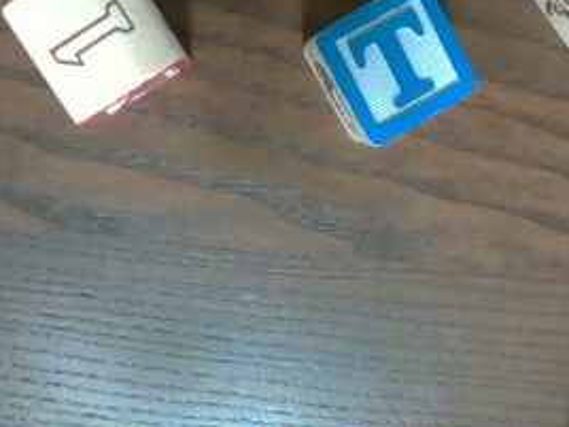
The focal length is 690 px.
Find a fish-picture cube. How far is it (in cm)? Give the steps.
Location: (389, 62)
Edges: (359, 8), (424, 120)
Span in the image = √((424 - 359)² + (120 - 8)²) = 129 px
Actual span ≈ 3.0 cm
Depth = focal length · actual span / span in the image = 690 · 3.0 / 129 = 16.0 cm
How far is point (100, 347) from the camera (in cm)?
19.8
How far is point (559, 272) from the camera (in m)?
0.208
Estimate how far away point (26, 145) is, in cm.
18.6
